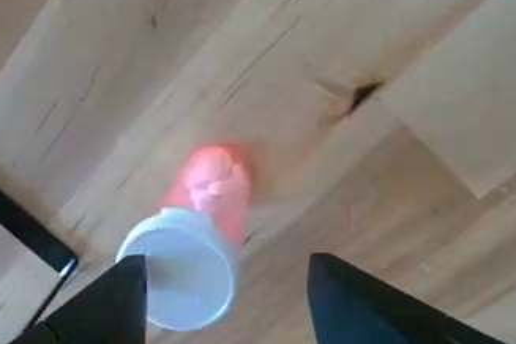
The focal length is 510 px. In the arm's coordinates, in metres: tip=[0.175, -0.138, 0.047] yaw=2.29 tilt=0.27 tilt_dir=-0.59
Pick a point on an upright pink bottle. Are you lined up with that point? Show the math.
Upright pink bottle: at (188, 253)
Where the gripper would land: (236, 273)
Offset right in the picture ≈ -0.010 m
Offset up in the picture ≈ 0.006 m
Picture right, in the arm's axes = (cos(yaw), sin(yaw)) = (cos(2.29), sin(2.29)) = (-0.659, 0.752)
Picture up, in the arm's axes = (-sin(yaw), cos(yaw)) = (-0.752, -0.659)
Move = offset right × picture right + offset up × picture up = -0.010 × (-0.659, 0.752) + 0.006 × (-0.752, -0.659) = (0.002, -0.011) m
New position = tip + move = (0.175, -0.138) + (0.002, -0.011) = (0.177, -0.149) m
Distance to move = √(0.002² + (-0.011)²) = 0.011 m
Lined up (within 0.02 m)? 0.011 < 0.02, so yes
